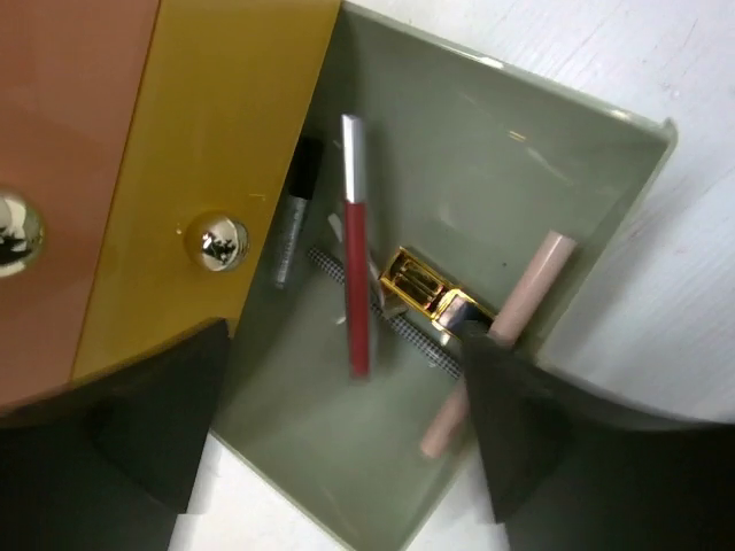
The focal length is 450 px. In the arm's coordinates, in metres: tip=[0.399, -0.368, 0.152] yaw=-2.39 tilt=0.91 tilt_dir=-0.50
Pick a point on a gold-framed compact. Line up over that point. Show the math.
Gold-framed compact: at (425, 289)
Going straight down, the gripper lands at: (417, 306)
Error right in the picture ≈ 0.003 m
Error up in the picture ≈ 0.009 m
Picture right, in the arm's axes = (cos(yaw), sin(yaw)) = (cos(-2.39), sin(-2.39)) = (-0.731, -0.683)
Picture up, in the arm's axes = (-sin(yaw), cos(yaw)) = (0.683, -0.731)
Move = error right × picture right + error up × picture up = 0.003 × (-0.731, -0.683) + 0.009 × (0.683, -0.731) = (0.004, -0.009) m
Target = tip + move = (0.399, -0.368) + (0.004, -0.009) = (0.403, -0.377) m
Length of the move = √(0.004² + (-0.009)²) = 0.010 m
Lined up before moving (within 0.02 m)? 0.010 < 0.02, so yes
